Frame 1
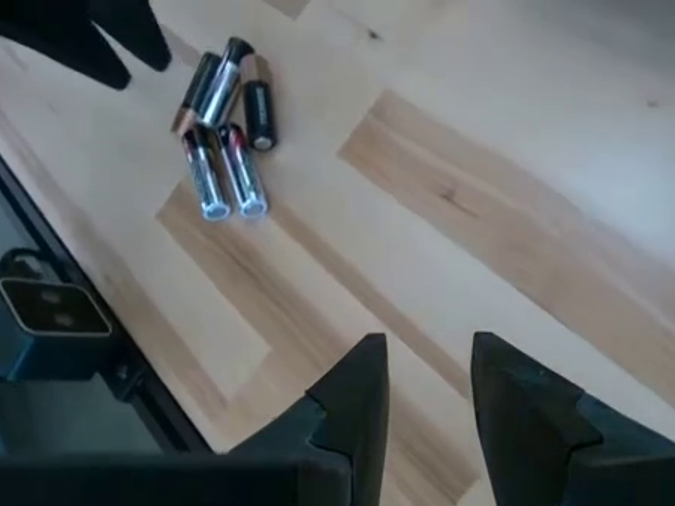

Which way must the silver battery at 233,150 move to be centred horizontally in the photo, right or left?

Right.

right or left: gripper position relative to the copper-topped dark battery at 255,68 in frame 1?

Right.

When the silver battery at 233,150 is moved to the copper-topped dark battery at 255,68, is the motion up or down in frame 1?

Up.

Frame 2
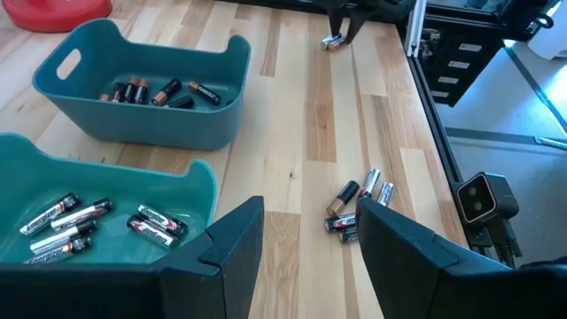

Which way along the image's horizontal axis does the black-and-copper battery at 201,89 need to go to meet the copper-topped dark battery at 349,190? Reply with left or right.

Right.

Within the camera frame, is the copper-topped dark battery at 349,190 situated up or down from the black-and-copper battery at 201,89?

Down.

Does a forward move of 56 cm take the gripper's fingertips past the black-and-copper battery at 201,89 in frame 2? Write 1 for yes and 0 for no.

1

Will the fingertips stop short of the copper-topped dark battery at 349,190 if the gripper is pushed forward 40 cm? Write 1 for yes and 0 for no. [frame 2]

0

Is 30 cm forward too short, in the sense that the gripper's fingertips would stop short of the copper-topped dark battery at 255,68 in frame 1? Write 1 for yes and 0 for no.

0

